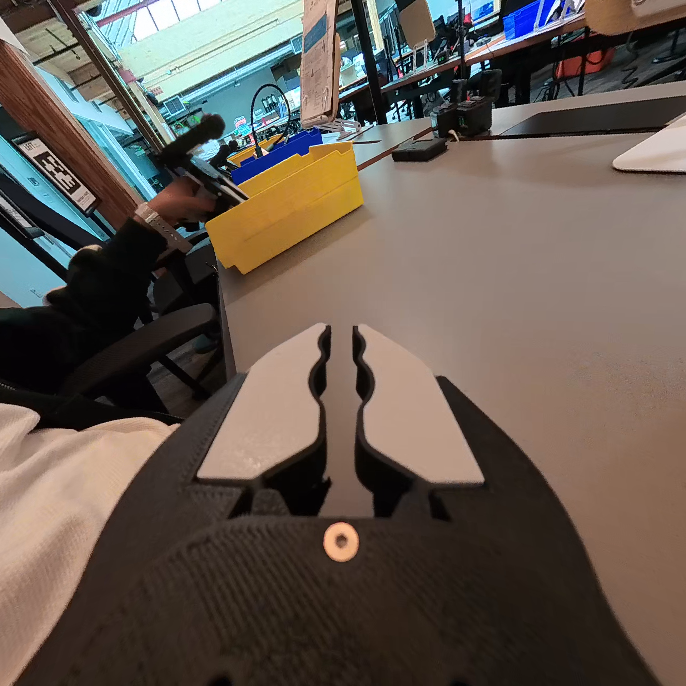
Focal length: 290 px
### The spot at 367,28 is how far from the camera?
The depth is 1264 mm.

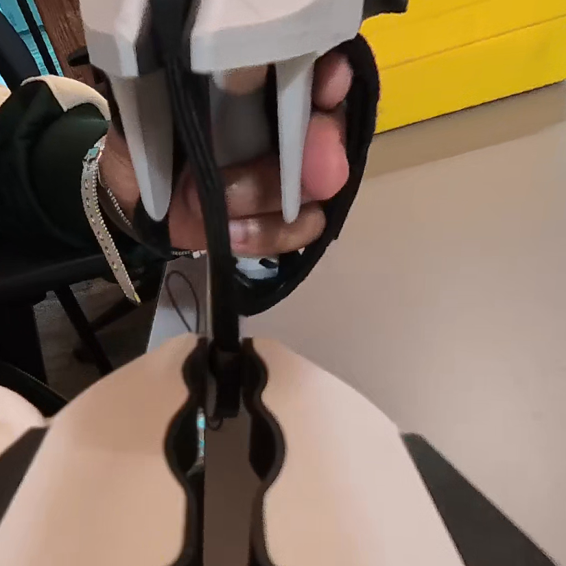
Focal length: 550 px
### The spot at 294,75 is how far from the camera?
The depth is 127 mm.

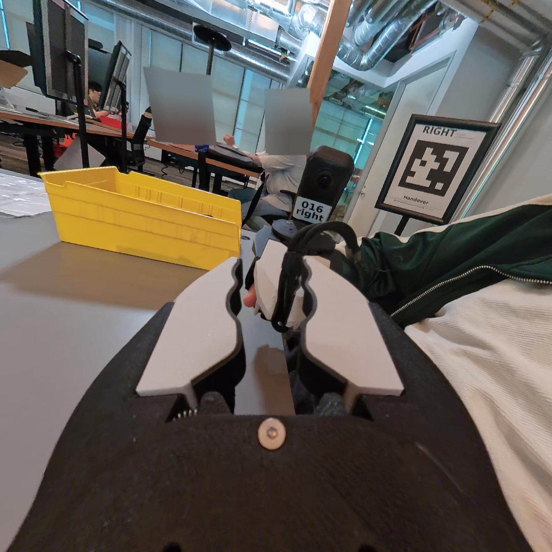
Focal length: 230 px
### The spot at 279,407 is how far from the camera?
The depth is 227 mm.

